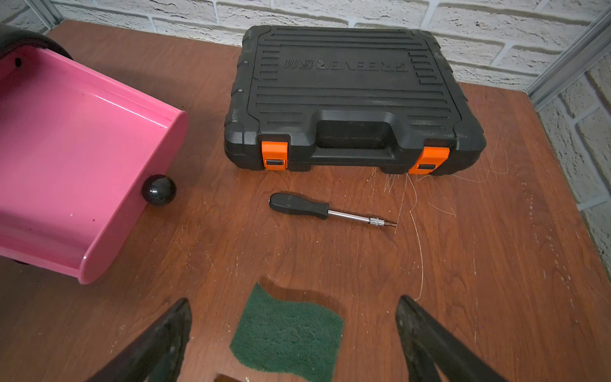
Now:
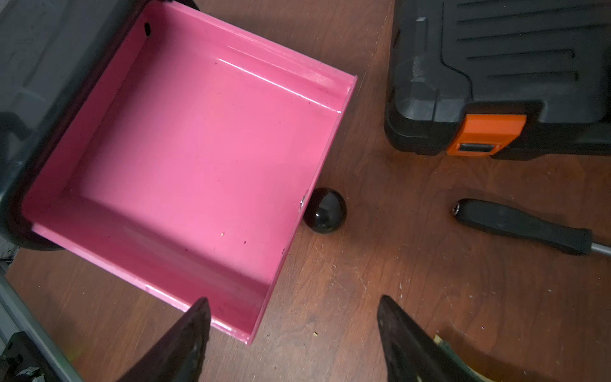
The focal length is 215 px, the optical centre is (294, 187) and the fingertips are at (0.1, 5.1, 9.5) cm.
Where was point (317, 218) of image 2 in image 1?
[151, 193]
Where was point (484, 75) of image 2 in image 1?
[266, 121]
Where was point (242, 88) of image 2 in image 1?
[103, 114]
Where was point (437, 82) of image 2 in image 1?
[244, 123]
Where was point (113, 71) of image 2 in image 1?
out of view
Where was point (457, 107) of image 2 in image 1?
[253, 136]
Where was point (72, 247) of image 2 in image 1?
out of view
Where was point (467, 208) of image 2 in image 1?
[272, 198]
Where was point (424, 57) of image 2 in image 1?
[238, 109]
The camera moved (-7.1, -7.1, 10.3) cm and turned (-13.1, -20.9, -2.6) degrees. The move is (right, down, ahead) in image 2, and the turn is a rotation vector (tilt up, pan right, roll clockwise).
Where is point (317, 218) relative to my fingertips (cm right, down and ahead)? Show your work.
Match in image 1: (151, 193)
Lens distortion: small
Without the rotation = (151, 193) rotated by (13.1, 20.9, 2.6) degrees = (245, 141)
Shift in y = 141 − 218 = -77 px
Pixels from centre = 141 − 187 = -46 px
Depth = (focal length × move down − pixels from centre × move ahead) / shift = (215 × (-7.1) − (-46) × 10.3) / (-77) = (-1526.5 − (-473.8)) / (-77) = -1052.7 / (-77) = 13.7 cm
Right of the camera = (x − centre x) × depth / focal length = (317 − 294) × 13.7 / 215 = 1.5 cm
Down from the camera = (y − centre y) × depth / focal length = (218 − 187) × 13.7 / 215 = 2.0 cm
Offset = (right, down, depth) − fingertips = (1.5, 2.0, 13.7) − (0.1, 5.1, 9.5) = (1.4, -3.1, 4.2) cm
Between the fingers? no
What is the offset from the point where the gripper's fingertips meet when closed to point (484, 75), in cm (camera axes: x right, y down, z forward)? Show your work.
Match in image 1: (266, 121)
Lens distortion: small
Without the rotation = (266, 121) rotated by (13.1, 20.9, 2.6) degrees = (352, 60)
Shift in x = 352 − 484 = -132 px
Pixels from centre = 352 − 294 = 58 px
Depth = (focal length × move right − pixels from centre × move ahead) / shift = (215 × (-7.1) − 58 × 10.3) / (-132) = (-1526.5 − 597.4) / (-132) = -2123.9 / (-132) = 16.1 cm
Right of the camera ≈ 14.3 cm
Down from the camera ≈ -7.9 cm
Offset = (right, down, depth) − fingertips = (14.3, -7.9, 16.1) − (0.1, 5.1, 9.5) = (14.2, -13.0, 6.6) cm
Between the fingers? no
